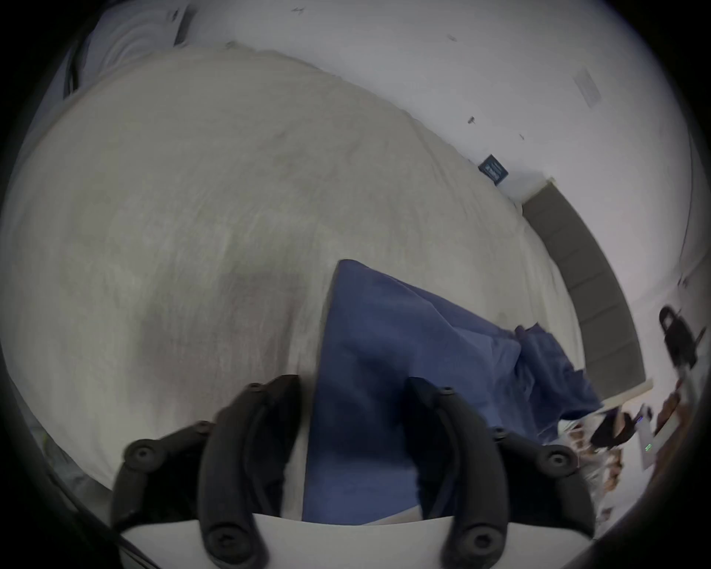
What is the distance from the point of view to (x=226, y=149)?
141mm

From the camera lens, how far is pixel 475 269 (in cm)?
26.0

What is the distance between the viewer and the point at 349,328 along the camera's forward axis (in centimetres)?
13.6

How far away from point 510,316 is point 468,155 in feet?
3.38

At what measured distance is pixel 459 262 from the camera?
0.24 m

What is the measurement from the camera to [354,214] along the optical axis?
0.18 m

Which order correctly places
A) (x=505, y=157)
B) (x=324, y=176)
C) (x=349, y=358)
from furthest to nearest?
(x=505, y=157), (x=324, y=176), (x=349, y=358)

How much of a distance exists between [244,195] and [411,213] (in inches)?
6.92

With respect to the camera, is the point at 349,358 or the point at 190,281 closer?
the point at 190,281

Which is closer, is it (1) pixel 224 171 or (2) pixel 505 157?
(1) pixel 224 171

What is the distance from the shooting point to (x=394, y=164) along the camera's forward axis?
272 mm

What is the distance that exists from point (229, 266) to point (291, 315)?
47mm

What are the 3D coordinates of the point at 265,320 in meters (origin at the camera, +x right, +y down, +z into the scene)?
(-0.050, 0.019, 0.108)

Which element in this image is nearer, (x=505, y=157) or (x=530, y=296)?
(x=530, y=296)

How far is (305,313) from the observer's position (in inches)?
4.78

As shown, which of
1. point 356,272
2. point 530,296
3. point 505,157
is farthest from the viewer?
point 505,157

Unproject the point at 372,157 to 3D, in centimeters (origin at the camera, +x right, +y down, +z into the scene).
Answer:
(2.2, -17.2, 24.8)

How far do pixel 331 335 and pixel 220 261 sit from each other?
0.08 m

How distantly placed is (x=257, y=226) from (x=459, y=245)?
248 mm

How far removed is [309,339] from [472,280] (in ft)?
0.72

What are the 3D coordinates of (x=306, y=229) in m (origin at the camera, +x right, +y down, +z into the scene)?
(-0.036, -0.041, 0.147)

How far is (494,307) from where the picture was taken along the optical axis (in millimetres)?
248

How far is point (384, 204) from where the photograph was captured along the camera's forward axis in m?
0.21
